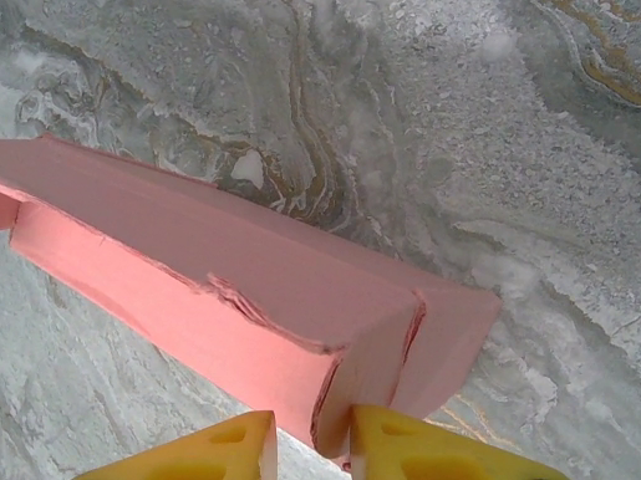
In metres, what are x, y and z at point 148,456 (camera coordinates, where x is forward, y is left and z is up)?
(0.071, 0.026, -0.032)

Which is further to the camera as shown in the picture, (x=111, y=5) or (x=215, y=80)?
(x=111, y=5)

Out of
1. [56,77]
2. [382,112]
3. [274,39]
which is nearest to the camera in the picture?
[382,112]

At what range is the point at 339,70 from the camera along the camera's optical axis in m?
0.23

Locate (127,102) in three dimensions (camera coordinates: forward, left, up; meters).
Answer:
(0.300, 0.120, 0.086)

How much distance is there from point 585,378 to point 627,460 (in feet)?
0.10

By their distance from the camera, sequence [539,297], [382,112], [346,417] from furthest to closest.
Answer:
[382,112]
[539,297]
[346,417]

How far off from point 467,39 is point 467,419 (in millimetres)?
156

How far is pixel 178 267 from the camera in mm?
103

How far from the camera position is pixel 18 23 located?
14.44 inches

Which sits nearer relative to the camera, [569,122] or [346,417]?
[346,417]

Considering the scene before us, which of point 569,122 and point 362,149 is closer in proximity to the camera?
point 569,122

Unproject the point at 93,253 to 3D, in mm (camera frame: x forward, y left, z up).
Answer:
(127, 60, -3)

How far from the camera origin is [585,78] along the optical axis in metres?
0.18

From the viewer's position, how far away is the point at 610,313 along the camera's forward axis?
6.82 inches

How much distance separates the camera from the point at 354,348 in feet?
0.29

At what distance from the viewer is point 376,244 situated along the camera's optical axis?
216 mm

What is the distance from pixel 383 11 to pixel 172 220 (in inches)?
6.13

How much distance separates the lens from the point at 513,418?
18.4cm

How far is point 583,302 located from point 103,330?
10.09 inches

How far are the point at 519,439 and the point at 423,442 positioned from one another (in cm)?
13.1

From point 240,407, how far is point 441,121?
0.17 metres

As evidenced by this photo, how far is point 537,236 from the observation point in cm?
18.7
